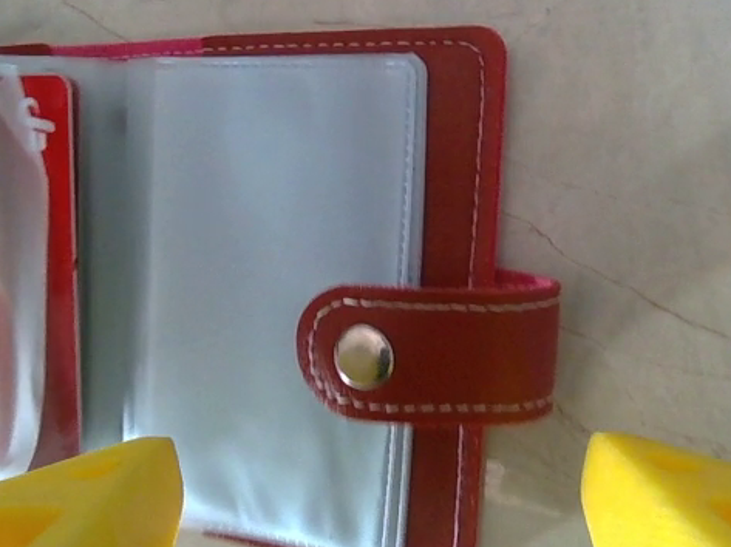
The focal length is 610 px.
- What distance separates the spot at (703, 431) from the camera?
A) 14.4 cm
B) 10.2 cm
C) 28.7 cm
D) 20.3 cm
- B
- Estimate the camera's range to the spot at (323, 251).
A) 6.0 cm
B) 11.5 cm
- B
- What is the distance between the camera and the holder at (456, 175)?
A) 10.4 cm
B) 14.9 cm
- A
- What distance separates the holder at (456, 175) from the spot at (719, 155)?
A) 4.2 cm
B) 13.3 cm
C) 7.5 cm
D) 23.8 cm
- A
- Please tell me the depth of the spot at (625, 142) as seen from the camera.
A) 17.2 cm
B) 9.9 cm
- B
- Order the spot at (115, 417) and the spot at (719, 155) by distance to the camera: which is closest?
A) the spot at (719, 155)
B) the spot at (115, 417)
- A
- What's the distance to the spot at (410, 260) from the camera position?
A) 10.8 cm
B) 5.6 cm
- A
